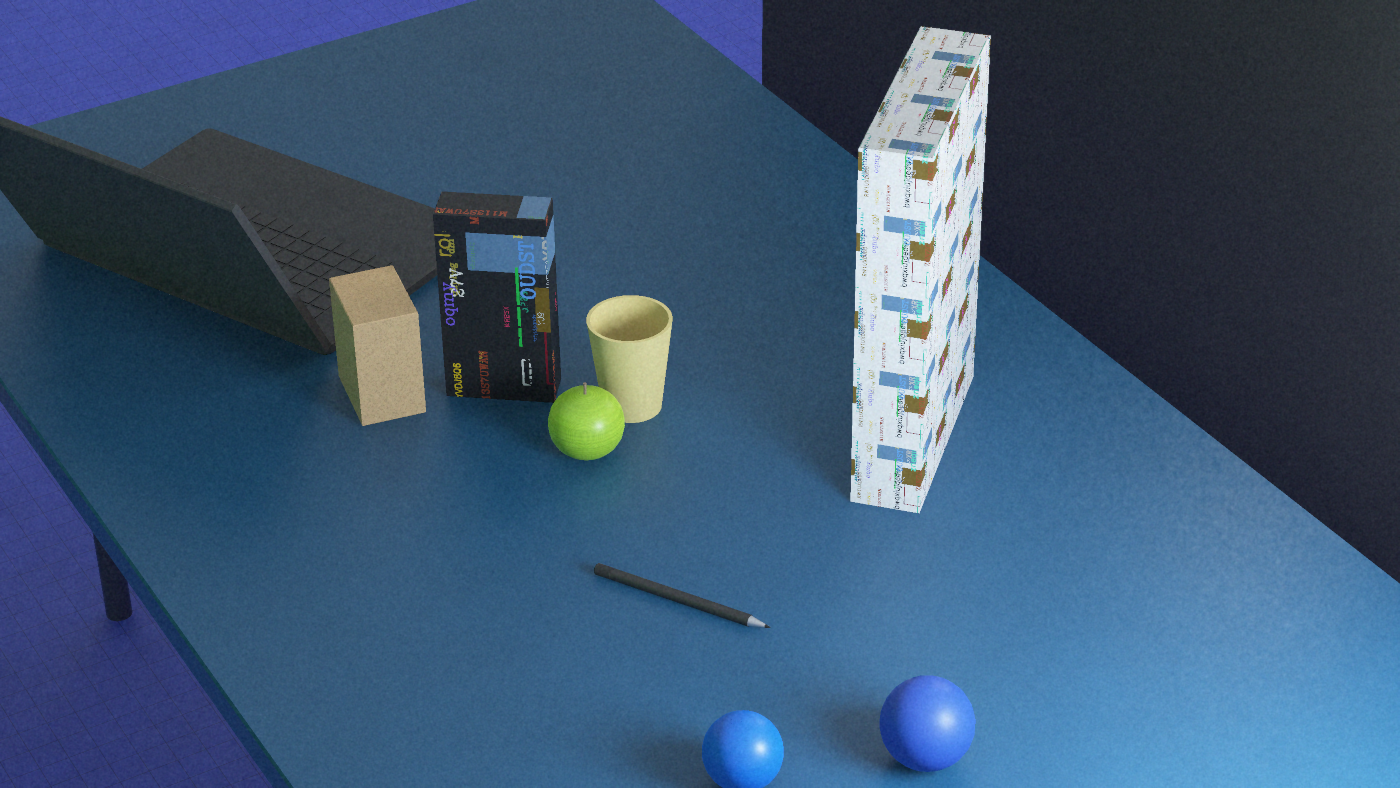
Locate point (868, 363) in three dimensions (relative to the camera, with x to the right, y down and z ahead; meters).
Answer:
(0.128, -0.023, 2.223)

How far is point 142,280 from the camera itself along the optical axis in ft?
8.429

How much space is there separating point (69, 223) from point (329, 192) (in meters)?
0.250

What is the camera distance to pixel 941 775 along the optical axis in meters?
2.045

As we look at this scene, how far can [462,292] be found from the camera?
2.366 meters

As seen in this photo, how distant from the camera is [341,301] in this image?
236.7cm

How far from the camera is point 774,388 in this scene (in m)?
2.432

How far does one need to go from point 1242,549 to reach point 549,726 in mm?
560

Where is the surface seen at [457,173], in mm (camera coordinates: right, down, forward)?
(-226, -205, 2723)

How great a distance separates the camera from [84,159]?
238.1cm

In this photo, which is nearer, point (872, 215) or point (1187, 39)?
point (872, 215)

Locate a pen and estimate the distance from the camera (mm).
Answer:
(677, 596), 2198 mm

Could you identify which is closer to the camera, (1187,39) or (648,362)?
(648,362)

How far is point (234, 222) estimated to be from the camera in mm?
2321

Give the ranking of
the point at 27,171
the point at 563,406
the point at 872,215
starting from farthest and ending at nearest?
the point at 27,171, the point at 563,406, the point at 872,215

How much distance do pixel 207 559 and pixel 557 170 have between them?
629 millimetres

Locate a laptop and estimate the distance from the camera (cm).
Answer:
(214, 231), 236.3 cm

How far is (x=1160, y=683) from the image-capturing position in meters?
2.122

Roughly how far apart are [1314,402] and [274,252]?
926mm
